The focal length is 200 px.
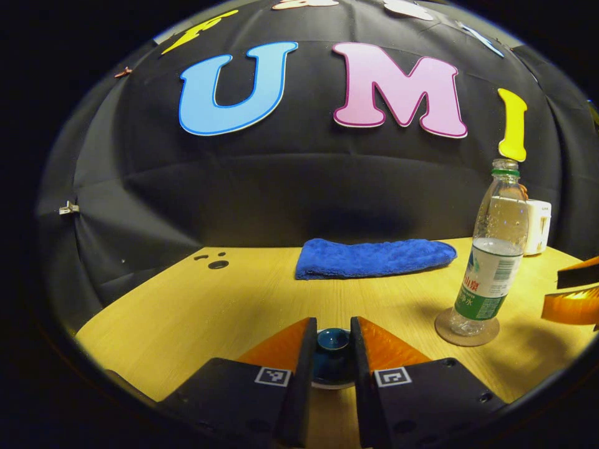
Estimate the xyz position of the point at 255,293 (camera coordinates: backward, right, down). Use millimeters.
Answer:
(-334, -82, 136)

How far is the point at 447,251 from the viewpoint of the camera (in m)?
0.332

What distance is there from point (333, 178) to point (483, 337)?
0.447 metres

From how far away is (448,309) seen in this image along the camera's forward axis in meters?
0.199

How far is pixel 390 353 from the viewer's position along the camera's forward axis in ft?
0.257

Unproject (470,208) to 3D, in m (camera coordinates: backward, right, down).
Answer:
(-0.422, 0.479, -0.056)

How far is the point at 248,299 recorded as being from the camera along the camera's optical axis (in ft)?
1.021

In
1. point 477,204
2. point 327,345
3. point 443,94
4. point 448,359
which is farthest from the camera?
point 477,204

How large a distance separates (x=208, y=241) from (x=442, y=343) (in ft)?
2.120

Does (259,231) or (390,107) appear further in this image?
(259,231)

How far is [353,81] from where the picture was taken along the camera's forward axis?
0.334 m

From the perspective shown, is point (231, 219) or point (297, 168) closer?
point (297, 168)

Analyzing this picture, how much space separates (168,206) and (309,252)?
46.6 centimetres

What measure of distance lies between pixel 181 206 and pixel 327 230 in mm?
441

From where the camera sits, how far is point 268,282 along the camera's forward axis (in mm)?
376

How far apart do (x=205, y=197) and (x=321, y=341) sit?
51.3cm

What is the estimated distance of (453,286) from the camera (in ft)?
0.847

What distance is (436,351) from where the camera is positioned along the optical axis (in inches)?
5.32

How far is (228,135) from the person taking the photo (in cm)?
41.6

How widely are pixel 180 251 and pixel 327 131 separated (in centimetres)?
62.7

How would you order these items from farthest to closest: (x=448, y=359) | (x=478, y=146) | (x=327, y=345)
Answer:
1. (x=478, y=146)
2. (x=327, y=345)
3. (x=448, y=359)

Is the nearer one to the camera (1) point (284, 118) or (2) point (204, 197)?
(1) point (284, 118)

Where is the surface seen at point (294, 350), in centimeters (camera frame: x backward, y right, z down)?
(-9.3, -0.6, 8.0)
